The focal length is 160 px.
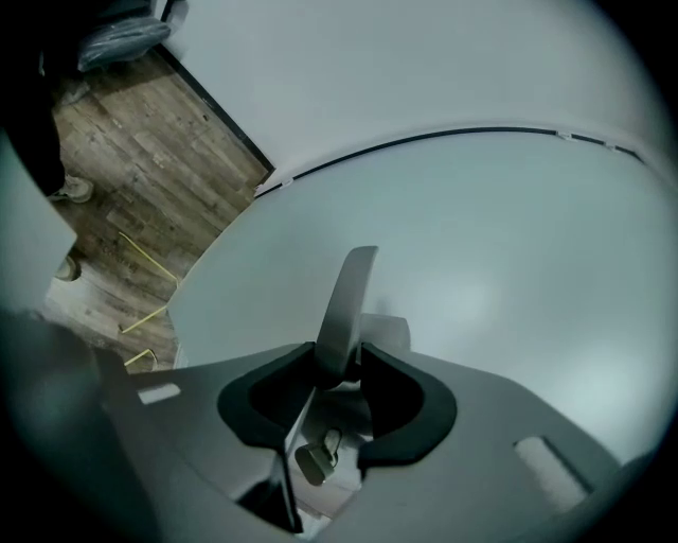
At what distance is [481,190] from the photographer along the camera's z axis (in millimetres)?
258

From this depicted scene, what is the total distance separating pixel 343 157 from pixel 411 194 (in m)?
0.42

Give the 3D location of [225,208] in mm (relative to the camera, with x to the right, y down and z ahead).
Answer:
(-656, -350, 769)

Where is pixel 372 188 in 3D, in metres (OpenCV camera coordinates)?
(0.090, -0.225, 0.410)

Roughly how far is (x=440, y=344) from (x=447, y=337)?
0.043 ft

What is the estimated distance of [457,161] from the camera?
326 mm

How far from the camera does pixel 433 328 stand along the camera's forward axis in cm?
19.3

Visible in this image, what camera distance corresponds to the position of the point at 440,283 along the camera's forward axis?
0.22 m

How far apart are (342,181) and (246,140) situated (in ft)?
2.76

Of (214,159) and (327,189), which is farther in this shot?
(214,159)

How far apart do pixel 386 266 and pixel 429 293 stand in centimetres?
8.6

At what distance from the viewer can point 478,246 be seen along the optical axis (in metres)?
0.21

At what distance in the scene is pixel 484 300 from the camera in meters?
0.18

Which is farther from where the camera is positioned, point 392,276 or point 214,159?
point 214,159

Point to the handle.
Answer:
[346, 297]

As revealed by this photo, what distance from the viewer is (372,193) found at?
397 mm

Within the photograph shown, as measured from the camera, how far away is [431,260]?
24.3 centimetres
